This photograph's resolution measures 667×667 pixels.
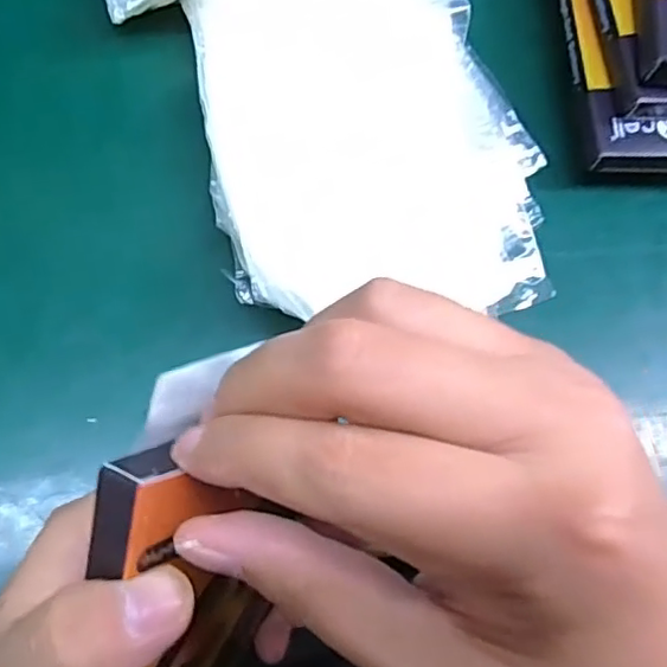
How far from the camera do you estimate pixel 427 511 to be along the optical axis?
120 mm

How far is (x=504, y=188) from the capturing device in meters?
0.326

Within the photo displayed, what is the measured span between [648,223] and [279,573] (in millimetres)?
265

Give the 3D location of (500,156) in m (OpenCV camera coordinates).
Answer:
(0.072, -0.079, 0.331)

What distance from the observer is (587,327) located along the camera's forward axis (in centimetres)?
31.2

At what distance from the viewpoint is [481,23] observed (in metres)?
0.368

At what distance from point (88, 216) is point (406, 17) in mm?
176

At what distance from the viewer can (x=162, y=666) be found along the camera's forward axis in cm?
17.4

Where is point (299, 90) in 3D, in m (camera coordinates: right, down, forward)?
(-0.018, -0.111, 0.322)

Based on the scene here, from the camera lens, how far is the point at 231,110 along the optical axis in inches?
11.96

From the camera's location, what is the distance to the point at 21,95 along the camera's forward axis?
0.315 m

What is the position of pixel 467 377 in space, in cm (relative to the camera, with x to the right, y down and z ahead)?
(2.3, 0.8, 13.0)

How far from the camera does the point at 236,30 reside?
1.027 feet

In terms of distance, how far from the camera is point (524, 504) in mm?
119

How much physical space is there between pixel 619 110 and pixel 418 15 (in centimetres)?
9.9

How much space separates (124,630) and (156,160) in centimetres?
22.6
